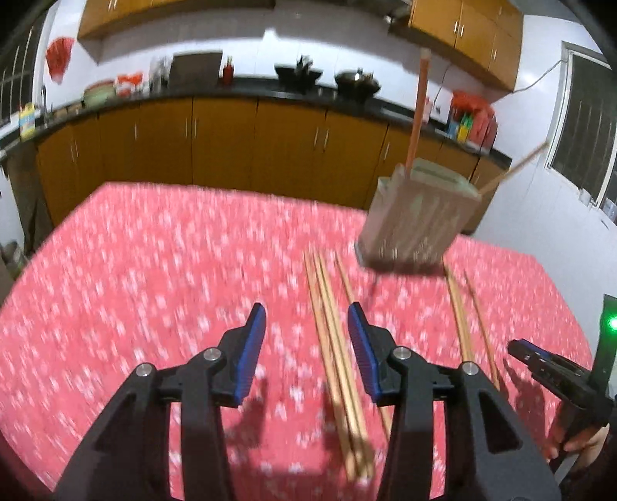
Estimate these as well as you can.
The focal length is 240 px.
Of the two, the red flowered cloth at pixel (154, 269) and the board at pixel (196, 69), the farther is the board.
